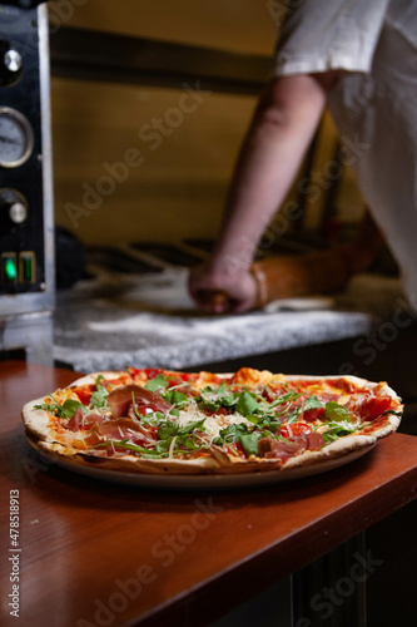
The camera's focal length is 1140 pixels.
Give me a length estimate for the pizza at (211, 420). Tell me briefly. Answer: My estimate is 32.2 cm.
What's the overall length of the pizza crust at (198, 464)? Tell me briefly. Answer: It measures roughly 29.2 cm.
